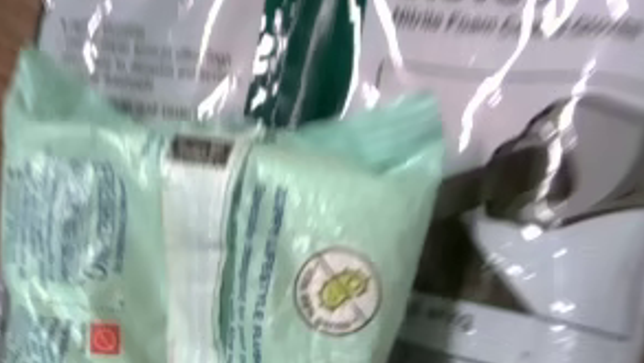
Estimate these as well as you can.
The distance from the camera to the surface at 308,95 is 5.4 inches.
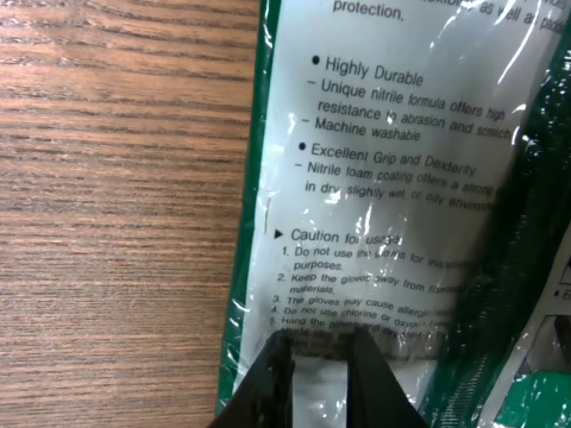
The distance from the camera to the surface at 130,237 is 3.5 inches.
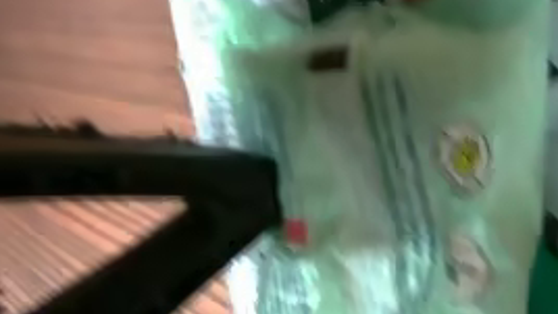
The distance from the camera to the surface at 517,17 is 4.1 inches.
